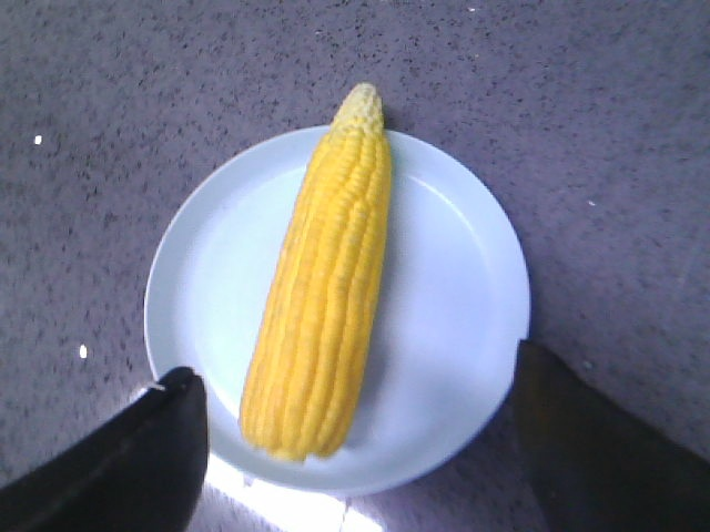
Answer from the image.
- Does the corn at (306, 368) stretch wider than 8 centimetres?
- no
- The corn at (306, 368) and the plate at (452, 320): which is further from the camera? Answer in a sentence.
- Ranking the corn at (306, 368) and the plate at (452, 320) by depth, the farther comes out as the plate.
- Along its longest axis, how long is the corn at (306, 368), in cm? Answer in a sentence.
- The length of the corn at (306, 368) is about 17.1 centimetres.
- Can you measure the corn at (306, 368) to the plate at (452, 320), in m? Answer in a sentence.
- distance from the corn at (306, 368) to the plate at (452, 320) is roughly 0.081 metres
